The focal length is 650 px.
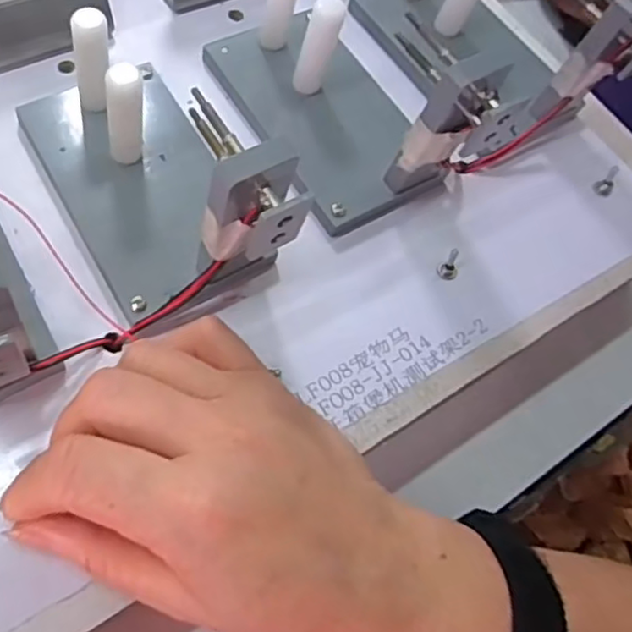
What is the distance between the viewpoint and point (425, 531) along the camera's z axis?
0.240 m

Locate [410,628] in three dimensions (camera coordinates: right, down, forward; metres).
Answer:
(0.027, 0.094, 0.217)

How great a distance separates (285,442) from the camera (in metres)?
0.215

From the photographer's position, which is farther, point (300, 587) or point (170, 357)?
point (170, 357)

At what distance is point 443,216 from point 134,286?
15.2cm

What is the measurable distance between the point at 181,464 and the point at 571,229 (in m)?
0.232

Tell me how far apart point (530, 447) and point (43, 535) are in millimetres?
251

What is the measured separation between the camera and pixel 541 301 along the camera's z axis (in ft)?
1.021

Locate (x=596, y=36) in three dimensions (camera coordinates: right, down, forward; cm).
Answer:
(12.2, -12.4, 29.4)

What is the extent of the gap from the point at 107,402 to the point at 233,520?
51 millimetres

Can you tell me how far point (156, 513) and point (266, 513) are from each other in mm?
31

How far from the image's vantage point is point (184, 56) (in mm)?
320

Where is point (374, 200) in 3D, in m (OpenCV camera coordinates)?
(0.025, -0.054, 0.299)

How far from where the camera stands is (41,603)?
0.214 meters

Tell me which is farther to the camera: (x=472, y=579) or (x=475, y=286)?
(x=475, y=286)

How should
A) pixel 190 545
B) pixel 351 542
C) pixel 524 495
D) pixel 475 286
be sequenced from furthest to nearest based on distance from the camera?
pixel 524 495, pixel 475 286, pixel 351 542, pixel 190 545

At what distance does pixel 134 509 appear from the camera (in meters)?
0.184

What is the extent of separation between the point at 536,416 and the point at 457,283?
0.110m

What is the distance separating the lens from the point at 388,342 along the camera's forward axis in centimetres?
28.4

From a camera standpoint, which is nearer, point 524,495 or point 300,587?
point 300,587

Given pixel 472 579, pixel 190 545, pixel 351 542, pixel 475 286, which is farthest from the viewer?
pixel 475 286

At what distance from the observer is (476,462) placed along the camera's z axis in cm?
34.9

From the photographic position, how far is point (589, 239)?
33.3 centimetres
